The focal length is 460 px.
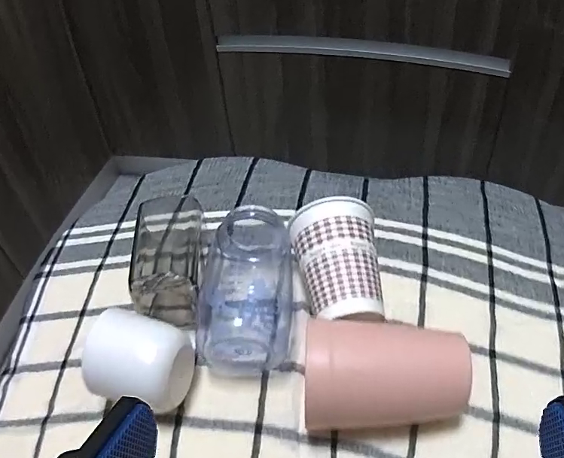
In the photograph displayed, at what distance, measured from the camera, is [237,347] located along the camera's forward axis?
332 mm

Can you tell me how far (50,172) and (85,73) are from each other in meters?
0.26

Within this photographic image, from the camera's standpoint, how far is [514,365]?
311mm

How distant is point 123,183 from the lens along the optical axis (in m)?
1.28

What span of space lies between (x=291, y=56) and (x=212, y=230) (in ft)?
1.88

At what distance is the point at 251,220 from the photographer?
1.428 ft

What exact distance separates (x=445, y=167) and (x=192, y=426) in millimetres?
831

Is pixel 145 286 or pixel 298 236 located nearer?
pixel 145 286

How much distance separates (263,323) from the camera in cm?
34.9

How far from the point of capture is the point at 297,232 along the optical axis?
360 millimetres

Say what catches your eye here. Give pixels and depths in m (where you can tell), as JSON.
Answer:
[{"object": "grey drawer handle", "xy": [362, 51], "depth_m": 0.832}, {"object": "checked paper cup", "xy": [340, 267], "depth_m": 0.327}, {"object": "clear plastic cup", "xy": [246, 299]}, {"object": "smoky glass", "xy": [166, 263]}, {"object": "white cup", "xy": [138, 371], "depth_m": 0.286}, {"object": "pink cup", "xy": [385, 379], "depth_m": 0.261}]

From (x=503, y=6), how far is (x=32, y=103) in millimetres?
965

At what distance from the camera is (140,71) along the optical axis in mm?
1006

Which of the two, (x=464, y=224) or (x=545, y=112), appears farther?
(x=545, y=112)

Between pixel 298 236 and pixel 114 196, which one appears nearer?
pixel 298 236

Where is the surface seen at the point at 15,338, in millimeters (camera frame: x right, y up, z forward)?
(-258, -97, 381)

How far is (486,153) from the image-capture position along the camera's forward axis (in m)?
0.91

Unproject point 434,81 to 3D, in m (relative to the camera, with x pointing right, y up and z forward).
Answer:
(0.286, 0.290, 0.831)
